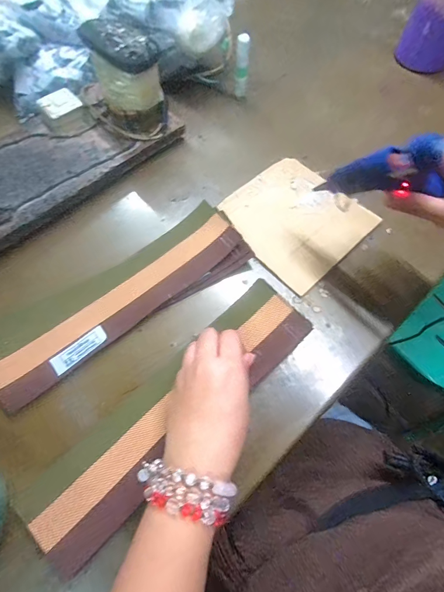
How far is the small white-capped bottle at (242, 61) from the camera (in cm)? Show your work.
Edges: (244, 32), (239, 98)
Actual span ≈ 9.8 cm
Span in the image = sqrt((244 - 239)^2 + (98 - 32)^2) = 66 px
Focal length ≈ 330 px
Depth = focal length * actual span / span in the image = 330 * 9.8 / 66 = 49.0 cm
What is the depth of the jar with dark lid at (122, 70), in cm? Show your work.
Edges: (109, 17), (138, 140)
Actual span ≈ 16.0 cm
Span in the image = sqrt((138 - 109)^2 + (140 - 17)^2) = 126 px
Depth = focal length * actual span / span in the image = 330 * 16.0 / 126 = 41.9 cm
